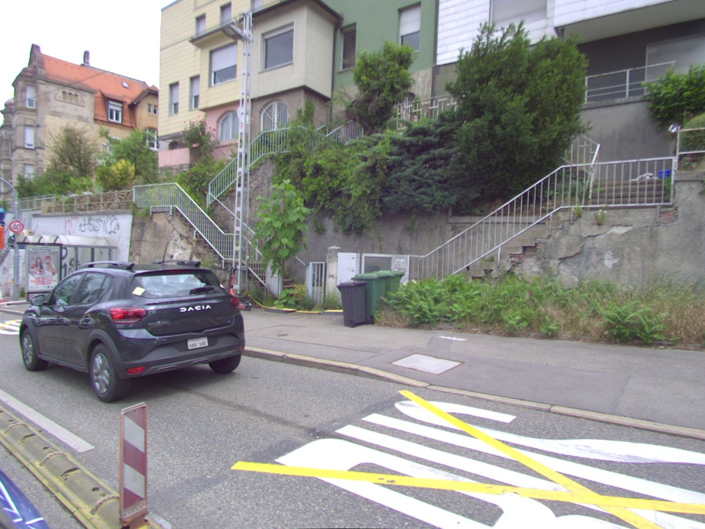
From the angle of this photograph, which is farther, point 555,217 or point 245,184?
point 245,184

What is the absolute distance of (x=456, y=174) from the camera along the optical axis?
35.5 ft

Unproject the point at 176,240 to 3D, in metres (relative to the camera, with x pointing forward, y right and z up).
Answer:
(16.22, -6.52, 0.86)

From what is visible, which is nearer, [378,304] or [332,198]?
[378,304]

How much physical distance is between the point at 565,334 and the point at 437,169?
19.0 ft

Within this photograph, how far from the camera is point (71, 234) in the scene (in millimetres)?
20643

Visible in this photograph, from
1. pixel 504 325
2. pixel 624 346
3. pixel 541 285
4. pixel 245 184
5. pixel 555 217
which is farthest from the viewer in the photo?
pixel 245 184

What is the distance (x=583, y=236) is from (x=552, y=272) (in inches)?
37.2

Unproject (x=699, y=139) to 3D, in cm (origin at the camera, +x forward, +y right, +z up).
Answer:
(955, 748, 261)

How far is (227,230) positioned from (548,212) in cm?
1140

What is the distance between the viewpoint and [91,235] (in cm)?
1956

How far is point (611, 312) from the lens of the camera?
691 centimetres

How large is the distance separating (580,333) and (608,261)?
212 centimetres

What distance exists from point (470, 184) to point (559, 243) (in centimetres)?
302

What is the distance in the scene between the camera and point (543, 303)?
7874 millimetres

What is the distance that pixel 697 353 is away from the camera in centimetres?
612

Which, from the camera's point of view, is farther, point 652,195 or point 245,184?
point 245,184

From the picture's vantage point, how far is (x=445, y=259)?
12053 mm

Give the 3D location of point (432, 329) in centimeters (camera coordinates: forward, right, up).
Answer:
(864, 157, -123)

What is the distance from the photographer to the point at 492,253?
1134cm

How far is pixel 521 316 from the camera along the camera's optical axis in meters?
7.71

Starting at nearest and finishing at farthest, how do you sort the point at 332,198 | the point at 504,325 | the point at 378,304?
1. the point at 504,325
2. the point at 378,304
3. the point at 332,198

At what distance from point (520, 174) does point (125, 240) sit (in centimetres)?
1517
